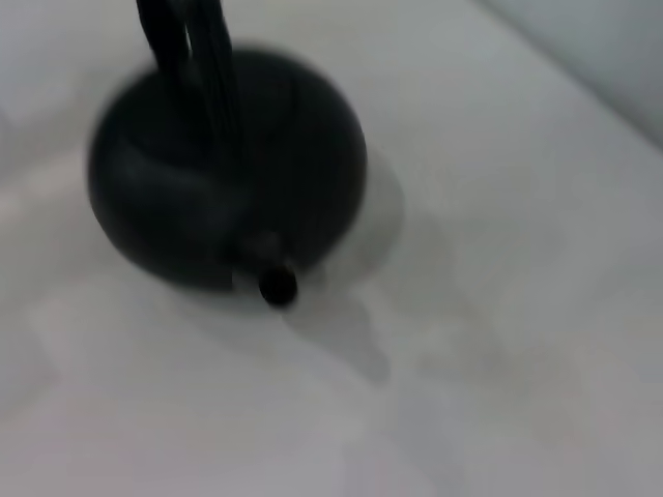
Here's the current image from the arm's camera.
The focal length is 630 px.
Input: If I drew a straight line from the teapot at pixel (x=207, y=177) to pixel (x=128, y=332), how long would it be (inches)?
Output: 3.5 inches
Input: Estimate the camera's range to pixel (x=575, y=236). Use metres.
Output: 0.303 metres
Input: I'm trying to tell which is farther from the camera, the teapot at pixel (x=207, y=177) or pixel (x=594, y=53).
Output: Pixel (x=594, y=53)
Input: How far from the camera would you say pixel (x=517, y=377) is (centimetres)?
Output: 26.4 centimetres
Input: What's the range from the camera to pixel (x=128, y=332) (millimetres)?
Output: 286 millimetres
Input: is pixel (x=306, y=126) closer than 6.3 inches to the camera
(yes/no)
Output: No
